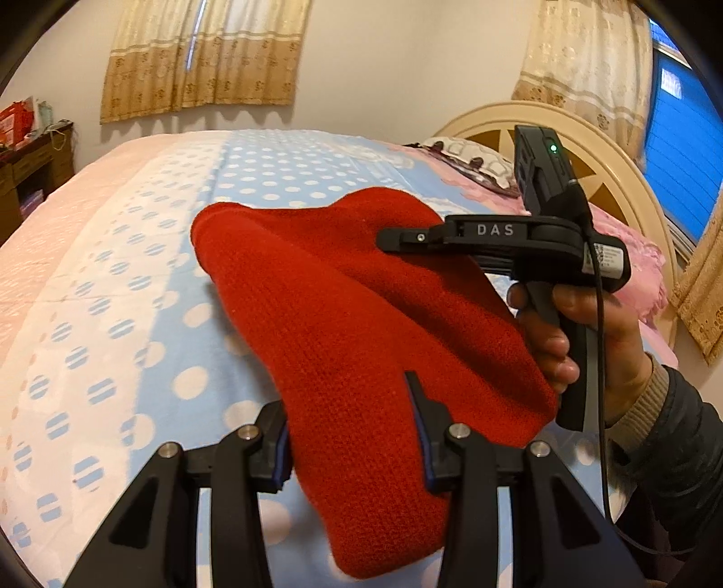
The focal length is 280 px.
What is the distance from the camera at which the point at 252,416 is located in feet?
0.581

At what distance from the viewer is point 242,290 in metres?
0.122

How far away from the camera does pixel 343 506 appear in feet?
0.231

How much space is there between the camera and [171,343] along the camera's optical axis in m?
0.204

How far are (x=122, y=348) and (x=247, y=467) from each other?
0.218m

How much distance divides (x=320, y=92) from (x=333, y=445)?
2281 millimetres

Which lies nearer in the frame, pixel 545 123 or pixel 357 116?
pixel 545 123

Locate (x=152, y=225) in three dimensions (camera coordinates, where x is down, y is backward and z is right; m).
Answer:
(-0.129, -0.329, -0.311)

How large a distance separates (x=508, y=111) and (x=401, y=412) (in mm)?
1671

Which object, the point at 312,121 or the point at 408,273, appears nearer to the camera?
the point at 408,273

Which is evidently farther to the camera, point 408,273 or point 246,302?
point 408,273

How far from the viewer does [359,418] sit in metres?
0.084

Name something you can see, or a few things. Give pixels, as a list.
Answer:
- dotted bedspread [113, 272]

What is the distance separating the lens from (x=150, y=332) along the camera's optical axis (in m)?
0.207

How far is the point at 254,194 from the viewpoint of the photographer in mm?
456

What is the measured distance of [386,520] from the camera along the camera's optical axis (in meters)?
0.065

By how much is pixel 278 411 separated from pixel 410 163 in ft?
3.422

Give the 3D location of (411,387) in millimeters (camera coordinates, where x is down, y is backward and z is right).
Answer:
(30, -101, 22)
